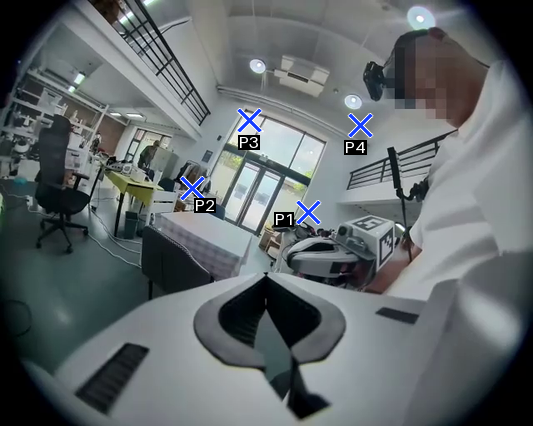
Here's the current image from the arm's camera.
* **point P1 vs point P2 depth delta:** 0.57 meters
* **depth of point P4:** 3.69 meters
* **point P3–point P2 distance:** 3.33 meters
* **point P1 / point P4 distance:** 4.18 meters
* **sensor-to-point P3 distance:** 4.23 meters
